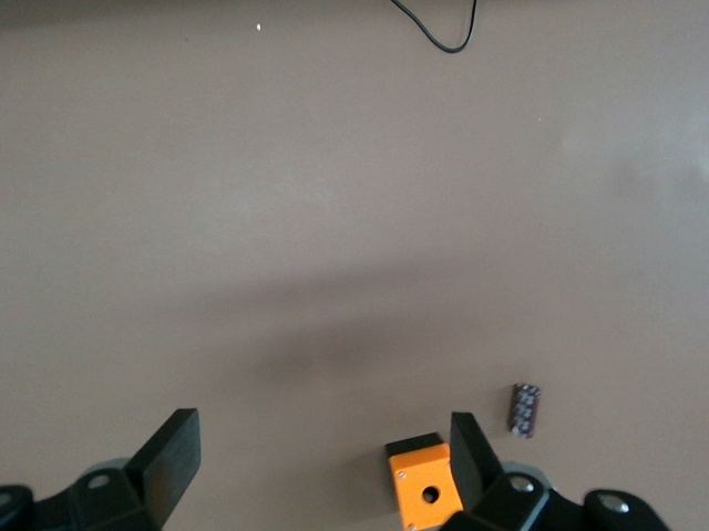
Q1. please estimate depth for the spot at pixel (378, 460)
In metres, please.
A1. 0.539

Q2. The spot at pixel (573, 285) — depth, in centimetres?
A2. 55.3

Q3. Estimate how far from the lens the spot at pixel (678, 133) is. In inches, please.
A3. 21.8

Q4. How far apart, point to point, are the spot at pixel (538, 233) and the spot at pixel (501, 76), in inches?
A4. 7.8

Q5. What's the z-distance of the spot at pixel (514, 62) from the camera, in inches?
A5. 20.4

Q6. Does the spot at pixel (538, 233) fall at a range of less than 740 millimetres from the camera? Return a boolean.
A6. true

